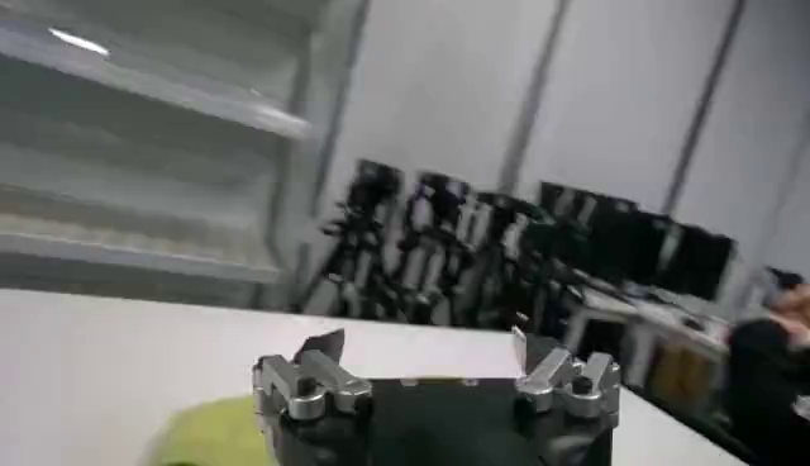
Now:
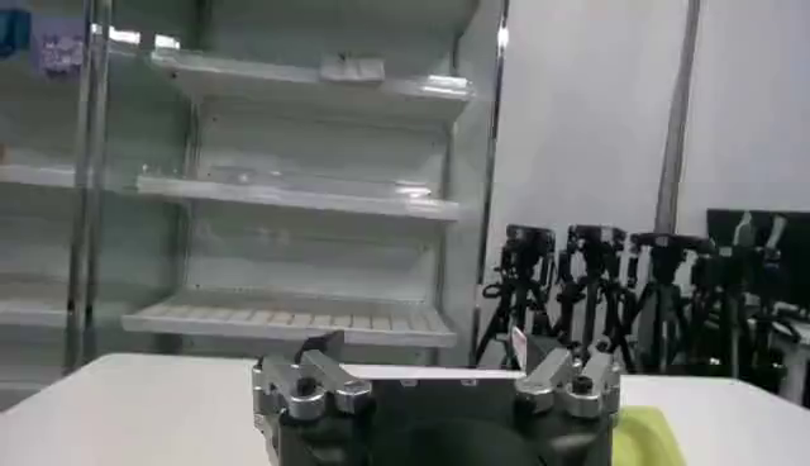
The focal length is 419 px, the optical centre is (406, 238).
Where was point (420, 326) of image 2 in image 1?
[246, 257]
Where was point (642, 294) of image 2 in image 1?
[477, 251]
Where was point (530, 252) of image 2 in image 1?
[377, 191]
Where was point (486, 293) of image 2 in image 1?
[326, 229]
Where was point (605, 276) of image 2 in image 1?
[446, 228]
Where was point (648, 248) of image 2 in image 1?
[489, 208]
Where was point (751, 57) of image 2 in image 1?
[601, 50]
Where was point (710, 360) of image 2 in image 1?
[518, 315]
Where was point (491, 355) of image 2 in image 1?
[322, 296]
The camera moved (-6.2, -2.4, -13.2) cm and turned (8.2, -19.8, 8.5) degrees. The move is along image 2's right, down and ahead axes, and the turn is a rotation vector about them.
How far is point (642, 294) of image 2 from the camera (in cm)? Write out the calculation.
In image 1: (477, 251)
Lens distortion: small
Without the rotation = (477, 251) rotated by (-8.2, 19.8, -8.5) degrees = (651, 294)
Disparity in x = 651 - 642 = 9 px, too small to triangulate
Depth by eye ≈ 152.4 cm
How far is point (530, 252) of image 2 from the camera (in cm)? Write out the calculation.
In image 1: (377, 191)
Lens distortion: small
Without the rotation = (377, 191) rotated by (-8.2, 19.8, -8.5) degrees = (522, 245)
Disparity in x = 522 - 530 = -8 px, too small to triangulate
Depth by eye ≈ 132.8 cm
